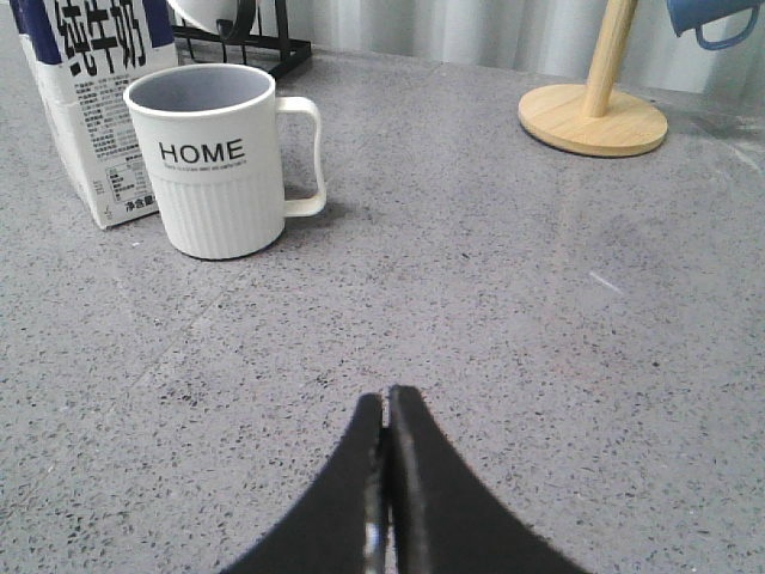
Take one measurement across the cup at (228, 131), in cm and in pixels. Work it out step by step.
Real size ≈ 11.4 cm
Edges: (207, 63), (265, 247)
Apparent size = √((265 − 207)² + (247 − 63)²) = 193 px
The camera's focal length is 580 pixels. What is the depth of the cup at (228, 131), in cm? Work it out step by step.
Distance from the camera = focal length × real size ÷ apparent size = 580 × 11.4 ÷ 193 = 34.3 cm
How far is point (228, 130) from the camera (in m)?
0.306
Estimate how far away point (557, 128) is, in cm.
48.4
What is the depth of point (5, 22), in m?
0.826
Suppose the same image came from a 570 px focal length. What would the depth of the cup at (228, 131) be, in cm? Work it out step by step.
Distance from the camera = focal length × real size ÷ apparent size = 570 × 11.4 ÷ 193 = 33.7 cm
